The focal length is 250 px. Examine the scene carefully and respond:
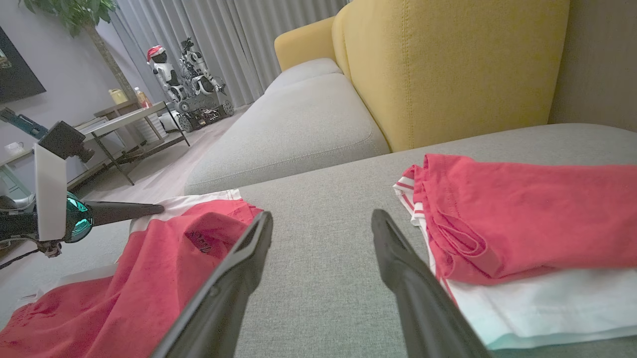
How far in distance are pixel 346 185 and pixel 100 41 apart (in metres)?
3.91

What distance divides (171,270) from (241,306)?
0.20 m

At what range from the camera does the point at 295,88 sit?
119.1cm

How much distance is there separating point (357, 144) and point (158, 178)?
186.6 cm

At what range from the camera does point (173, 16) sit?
3045 millimetres

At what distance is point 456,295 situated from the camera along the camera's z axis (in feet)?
0.52

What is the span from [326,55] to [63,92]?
104.50 inches

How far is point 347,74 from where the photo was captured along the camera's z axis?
1.46m

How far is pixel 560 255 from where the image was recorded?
0.15 metres

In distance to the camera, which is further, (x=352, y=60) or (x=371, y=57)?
(x=352, y=60)

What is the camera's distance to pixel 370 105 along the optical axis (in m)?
0.77

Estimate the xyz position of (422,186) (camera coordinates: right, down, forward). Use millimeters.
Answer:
(100, -12, 236)

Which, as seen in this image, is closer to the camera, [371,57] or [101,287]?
[101,287]

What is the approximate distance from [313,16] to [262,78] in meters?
1.06

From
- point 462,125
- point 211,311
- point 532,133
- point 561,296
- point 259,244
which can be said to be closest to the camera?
point 211,311

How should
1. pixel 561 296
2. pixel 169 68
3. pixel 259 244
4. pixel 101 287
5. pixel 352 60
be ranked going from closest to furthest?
pixel 259 244 → pixel 561 296 → pixel 101 287 → pixel 352 60 → pixel 169 68

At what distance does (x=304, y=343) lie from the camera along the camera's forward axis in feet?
0.57

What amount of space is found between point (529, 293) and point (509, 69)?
44.9 centimetres

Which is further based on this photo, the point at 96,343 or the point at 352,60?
the point at 352,60

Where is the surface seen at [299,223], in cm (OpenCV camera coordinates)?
(-2.3, 2.9, 28.5)

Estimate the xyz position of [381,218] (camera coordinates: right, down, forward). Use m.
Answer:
(0.025, 0.008, 0.098)

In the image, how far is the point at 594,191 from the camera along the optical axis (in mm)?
171

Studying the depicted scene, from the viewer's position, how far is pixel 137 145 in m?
2.78
